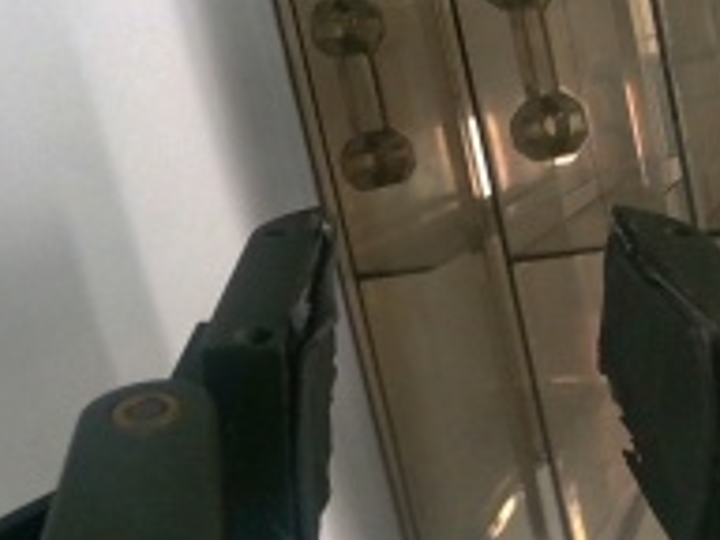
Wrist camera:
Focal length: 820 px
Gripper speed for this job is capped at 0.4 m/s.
1. Are the camera and the surface at (x=9, y=474) more than 30 centimetres apart? Write 1 for yes and 0 for no.
0
2. Please give distance of the drawer fronts at (x=489, y=118) from the dumbbell-shaped handle at (x=530, y=50).
About 1.4 centimetres.
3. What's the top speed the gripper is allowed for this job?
0.4 m/s
4. Where along the depth axis is the drawer fronts at (x=489, y=118), counting from the camera?
14.4 centimetres from the camera.
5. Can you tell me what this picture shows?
It shows the open dark jaws of a gripper in front of shiny, brownish see-through panels with faceted knob-like handles.
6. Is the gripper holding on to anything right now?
No, its jaws are open with nothing held between them.
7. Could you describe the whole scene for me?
Two dark gripper jaws with worn edges stand open on the left and right of the view. Beyond them is a glossy, brownish transparent unit divided into panels by dark lines, with faceted round knobs joined in pairs near the top. A plain pale grey-white surface fills the left side.
